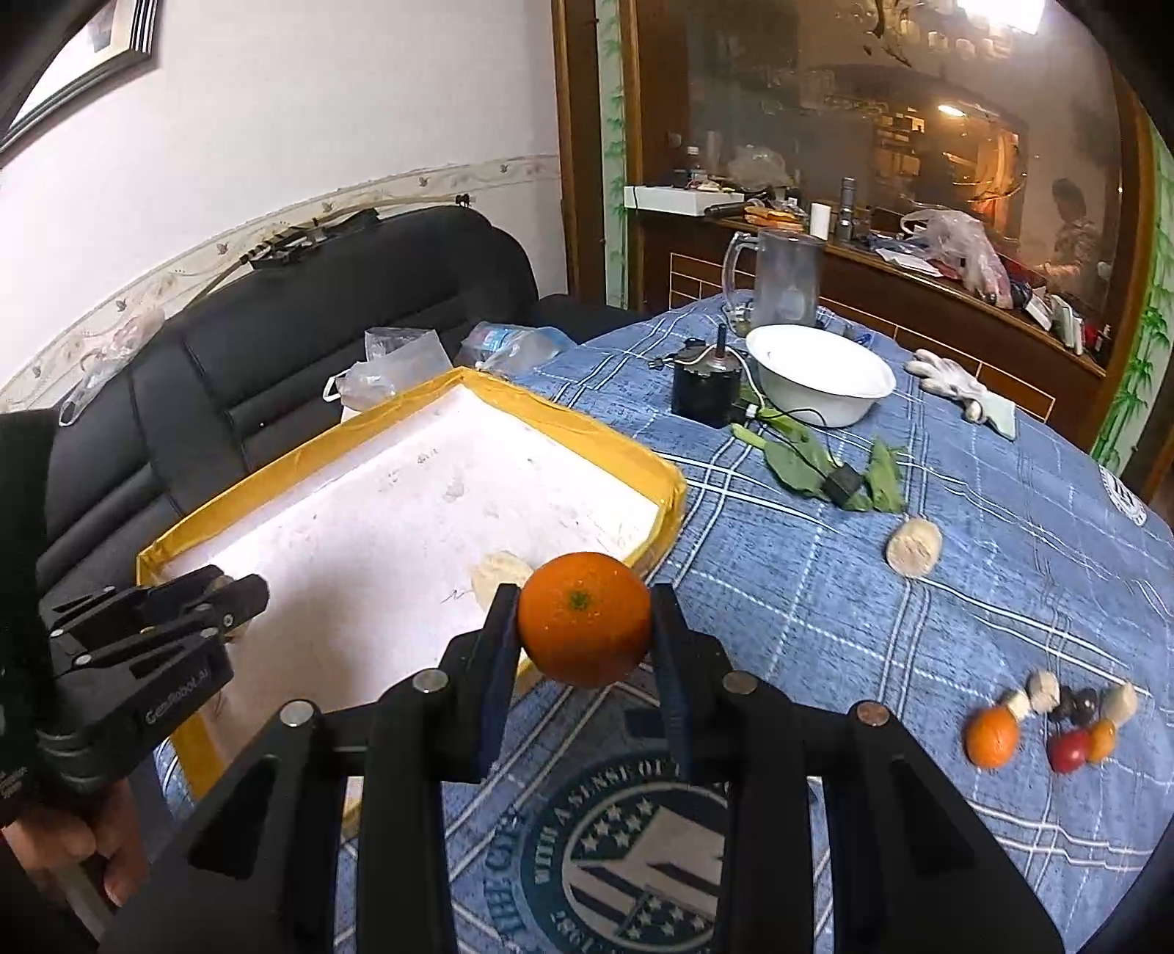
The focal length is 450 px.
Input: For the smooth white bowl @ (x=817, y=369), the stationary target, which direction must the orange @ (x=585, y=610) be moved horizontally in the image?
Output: right
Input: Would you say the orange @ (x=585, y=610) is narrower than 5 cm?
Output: yes
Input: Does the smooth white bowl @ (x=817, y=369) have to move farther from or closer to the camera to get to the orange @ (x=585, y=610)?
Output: closer
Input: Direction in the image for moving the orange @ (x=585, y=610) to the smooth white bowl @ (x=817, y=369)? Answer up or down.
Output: up
